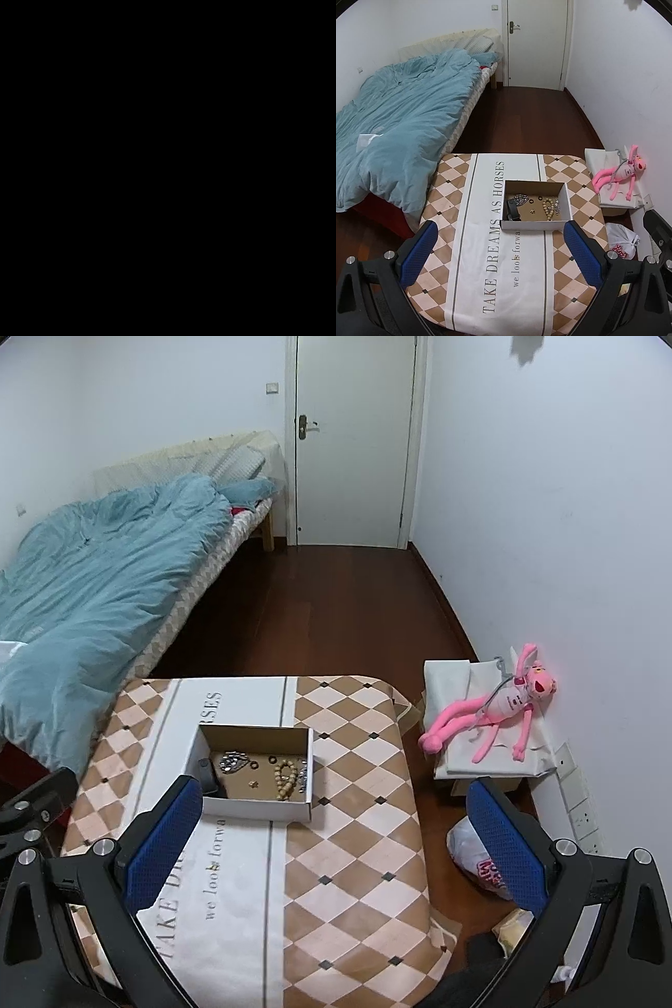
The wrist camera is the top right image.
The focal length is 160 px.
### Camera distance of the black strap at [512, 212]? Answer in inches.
roughly 15 inches

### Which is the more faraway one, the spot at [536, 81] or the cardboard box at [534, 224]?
the spot at [536, 81]

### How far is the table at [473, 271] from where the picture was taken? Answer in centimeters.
roughly 33 centimeters

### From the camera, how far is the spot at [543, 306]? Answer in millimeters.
roughly 264 millimeters

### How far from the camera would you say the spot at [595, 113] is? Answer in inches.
roughly 51 inches

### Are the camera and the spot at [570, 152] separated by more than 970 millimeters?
yes

